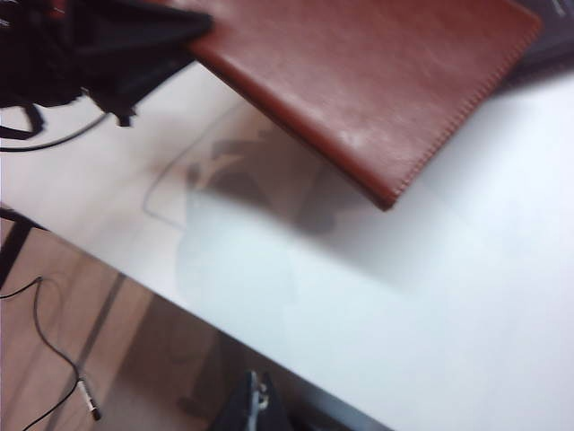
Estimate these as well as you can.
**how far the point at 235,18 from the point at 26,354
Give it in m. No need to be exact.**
About 1.62 m

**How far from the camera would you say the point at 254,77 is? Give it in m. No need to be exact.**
About 0.25 m

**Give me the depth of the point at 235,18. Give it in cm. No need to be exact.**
About 27 cm

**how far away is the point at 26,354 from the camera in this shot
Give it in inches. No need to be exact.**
About 57 in

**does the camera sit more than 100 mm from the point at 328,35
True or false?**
True

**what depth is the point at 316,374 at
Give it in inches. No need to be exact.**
About 11 in

